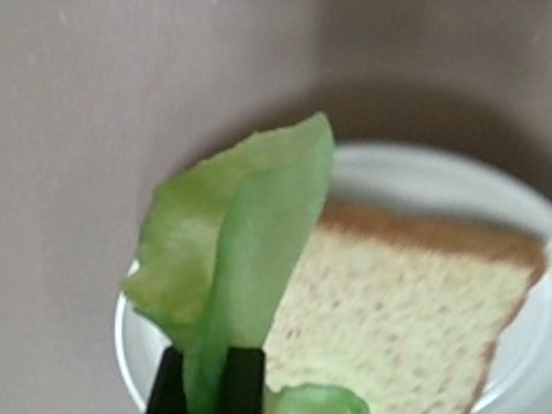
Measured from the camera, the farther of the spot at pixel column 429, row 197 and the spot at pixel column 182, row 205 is the spot at pixel column 429, row 197.
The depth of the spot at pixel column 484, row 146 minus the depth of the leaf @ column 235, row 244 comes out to 0.154 m.
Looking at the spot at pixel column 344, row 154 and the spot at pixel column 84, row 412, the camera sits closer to the spot at pixel column 344, row 154.
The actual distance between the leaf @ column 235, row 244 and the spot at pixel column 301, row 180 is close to 0.018 m.
